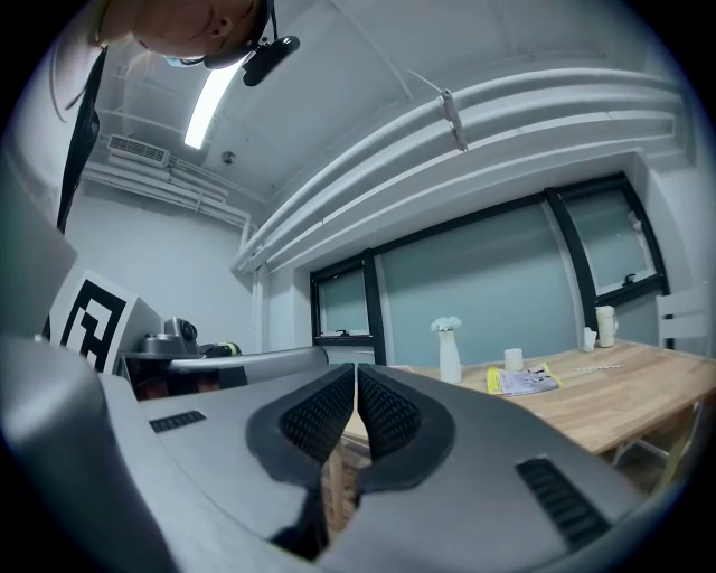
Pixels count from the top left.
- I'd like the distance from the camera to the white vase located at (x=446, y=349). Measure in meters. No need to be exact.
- Looks like 0.66 m.
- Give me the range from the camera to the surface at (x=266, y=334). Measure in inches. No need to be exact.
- The camera is 83 in from the surface at (x=266, y=334).
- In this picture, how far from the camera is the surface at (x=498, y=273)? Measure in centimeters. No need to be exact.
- It's 102 cm away.
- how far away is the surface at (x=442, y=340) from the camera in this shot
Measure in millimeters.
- About 686 mm.
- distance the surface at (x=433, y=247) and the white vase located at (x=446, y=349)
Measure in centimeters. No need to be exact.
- It comes to 94 cm.
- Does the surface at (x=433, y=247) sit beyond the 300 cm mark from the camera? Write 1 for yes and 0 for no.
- 0
